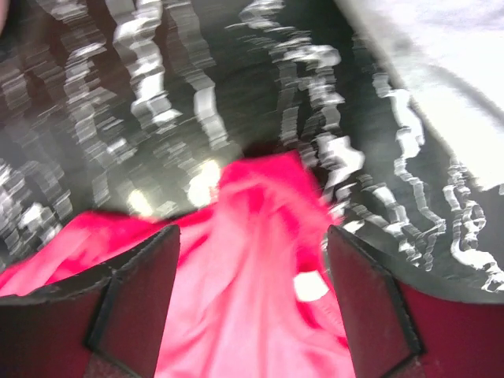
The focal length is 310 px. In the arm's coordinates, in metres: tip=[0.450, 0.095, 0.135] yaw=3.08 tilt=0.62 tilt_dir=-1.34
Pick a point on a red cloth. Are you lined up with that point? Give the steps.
Red cloth: at (239, 323)
Going straight down, the gripper lands at: (277, 184)
Error right in the image ≈ -0.038 m
Error up in the image ≈ -0.149 m
Image right, in the arm's axes = (cos(yaw), sin(yaw)) = (cos(3.08), sin(3.08)) = (-0.998, 0.062)
Image up, in the arm's axes = (-sin(yaw), cos(yaw)) = (-0.062, -0.998)
Move = error right × image right + error up × image up = -0.038 × (-0.998, 0.062) + (-0.149) × (-0.062, -0.998) = (0.047, 0.146) m
Goal = tip + move = (0.450, 0.095) + (0.047, 0.146) = (0.497, 0.241) m
Length of the move = √(0.047² + 0.146²) = 0.153 m
Lined up (within 0.02 m)? 0.153 ≥ 0.02, so no
